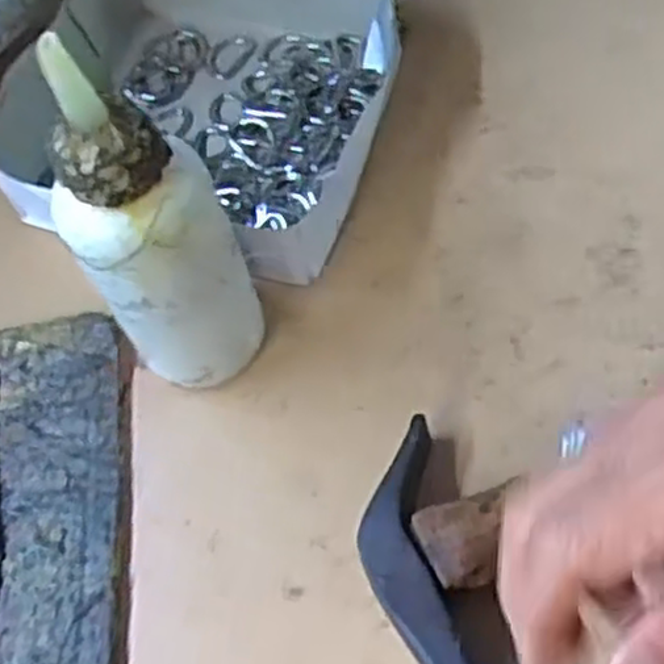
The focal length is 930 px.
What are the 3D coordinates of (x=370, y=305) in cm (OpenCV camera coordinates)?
(1.5, -1.0, 35.3)

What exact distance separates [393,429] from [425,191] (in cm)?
10.3

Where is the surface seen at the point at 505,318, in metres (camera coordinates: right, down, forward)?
(0.064, -0.005, 0.343)

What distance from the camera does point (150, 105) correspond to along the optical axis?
1.343 feet

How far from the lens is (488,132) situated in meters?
0.38

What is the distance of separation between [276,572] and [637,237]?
0.590 ft

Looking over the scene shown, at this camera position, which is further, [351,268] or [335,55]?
[335,55]

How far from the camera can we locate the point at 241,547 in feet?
1.03

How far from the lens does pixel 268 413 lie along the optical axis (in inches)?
13.13

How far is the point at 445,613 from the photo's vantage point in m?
0.27

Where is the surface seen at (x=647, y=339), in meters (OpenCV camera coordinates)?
(0.113, 0.003, 0.328)

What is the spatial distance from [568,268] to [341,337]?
0.09 metres

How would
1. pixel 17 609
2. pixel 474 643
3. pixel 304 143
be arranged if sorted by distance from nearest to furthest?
pixel 474 643, pixel 17 609, pixel 304 143

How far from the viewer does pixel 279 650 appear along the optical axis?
0.30 meters

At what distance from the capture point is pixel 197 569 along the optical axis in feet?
1.03

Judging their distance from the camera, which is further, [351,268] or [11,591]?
[351,268]

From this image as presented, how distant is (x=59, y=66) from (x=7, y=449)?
0.16m

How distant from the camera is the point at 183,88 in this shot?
413 mm

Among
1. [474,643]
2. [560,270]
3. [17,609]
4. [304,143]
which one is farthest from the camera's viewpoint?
[304,143]

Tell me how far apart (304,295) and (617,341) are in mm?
117

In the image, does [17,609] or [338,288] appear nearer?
[17,609]

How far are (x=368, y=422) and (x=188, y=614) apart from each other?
84 millimetres

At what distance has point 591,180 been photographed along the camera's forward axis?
358 mm
